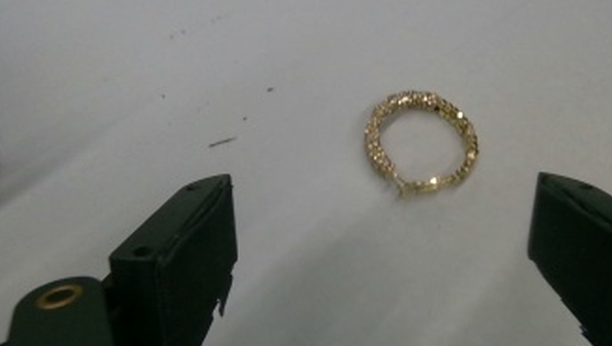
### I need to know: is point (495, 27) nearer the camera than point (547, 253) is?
No

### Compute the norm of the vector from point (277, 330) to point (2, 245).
9.8 cm

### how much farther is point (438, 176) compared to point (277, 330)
2.5 cm

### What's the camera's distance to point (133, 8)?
20.5 cm

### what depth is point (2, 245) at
14.4 cm

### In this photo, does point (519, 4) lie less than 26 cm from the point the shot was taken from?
Yes

